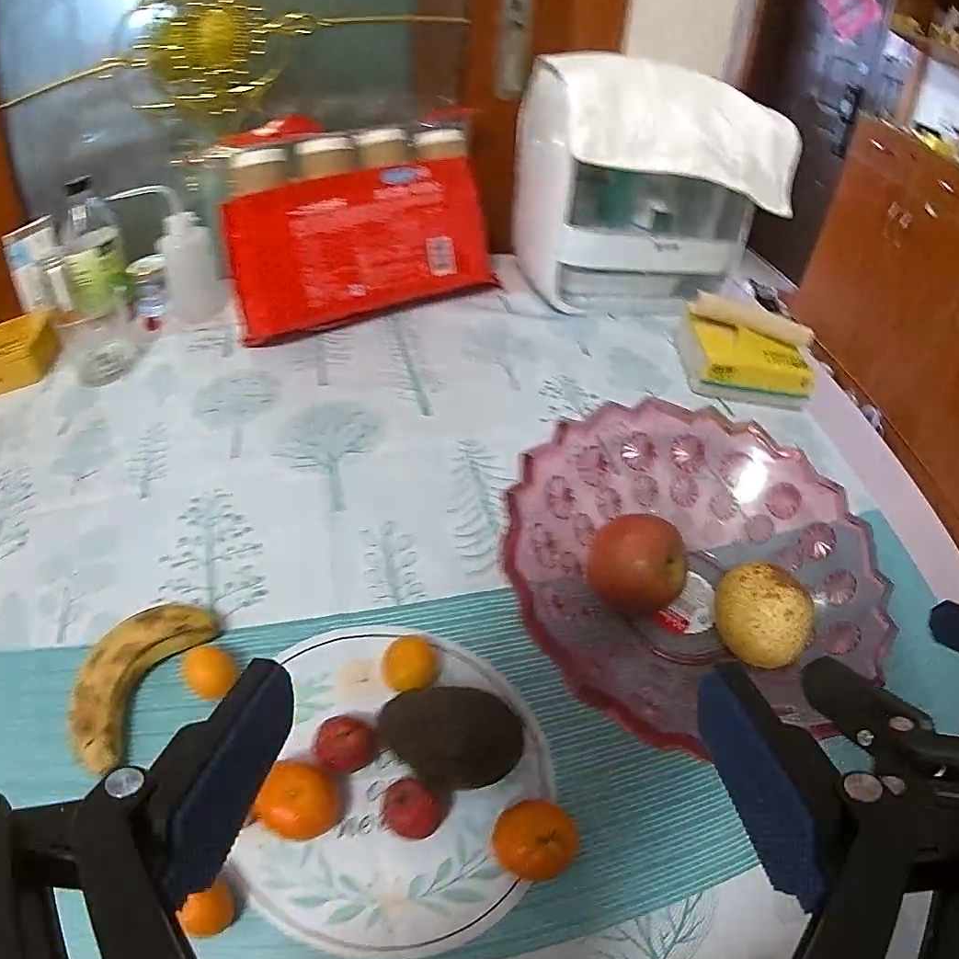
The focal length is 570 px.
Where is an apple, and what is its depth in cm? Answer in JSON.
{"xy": [636, 553], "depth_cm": 33.4}
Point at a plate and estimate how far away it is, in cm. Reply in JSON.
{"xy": [744, 496], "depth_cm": 41.1}
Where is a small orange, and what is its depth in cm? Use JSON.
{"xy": [534, 840], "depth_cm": 24.6}
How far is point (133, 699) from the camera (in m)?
0.298
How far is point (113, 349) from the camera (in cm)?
48.4
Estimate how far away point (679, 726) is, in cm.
26.5
